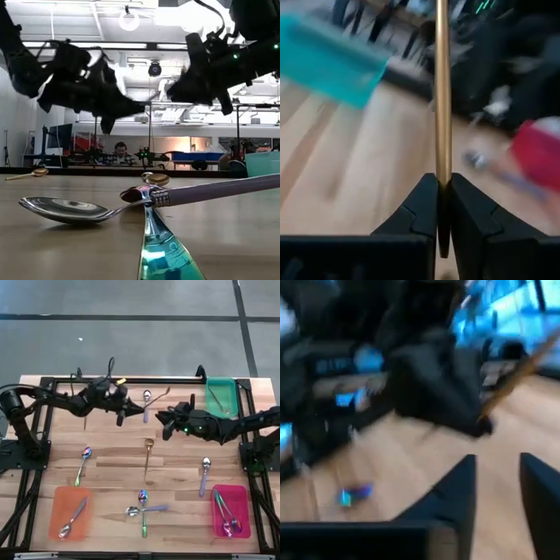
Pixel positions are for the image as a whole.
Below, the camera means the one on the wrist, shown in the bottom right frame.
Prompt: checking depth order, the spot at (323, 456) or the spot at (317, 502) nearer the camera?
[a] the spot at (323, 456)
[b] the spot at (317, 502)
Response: [b] the spot at (317, 502)

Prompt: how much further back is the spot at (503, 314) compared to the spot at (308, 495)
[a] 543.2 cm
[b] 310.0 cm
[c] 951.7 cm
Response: [b] 310.0 cm

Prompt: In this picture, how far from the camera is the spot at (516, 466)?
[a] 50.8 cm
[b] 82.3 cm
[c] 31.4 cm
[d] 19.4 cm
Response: [c] 31.4 cm

